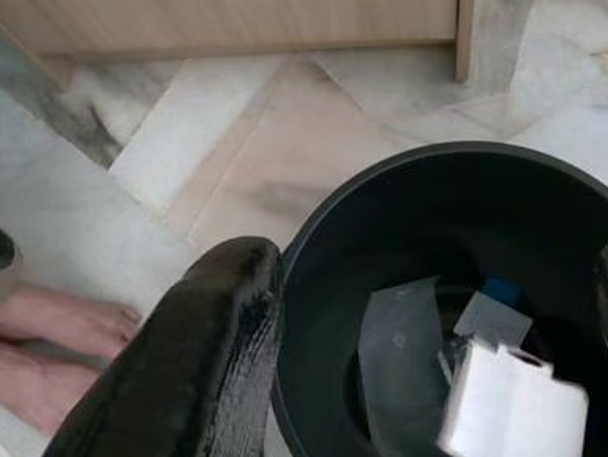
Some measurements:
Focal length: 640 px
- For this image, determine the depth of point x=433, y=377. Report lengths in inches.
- 26.7 in
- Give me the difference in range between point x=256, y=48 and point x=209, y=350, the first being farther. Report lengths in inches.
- 29.7 in
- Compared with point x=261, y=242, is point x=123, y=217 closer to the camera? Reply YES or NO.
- NO
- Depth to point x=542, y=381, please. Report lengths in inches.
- 19.6 in
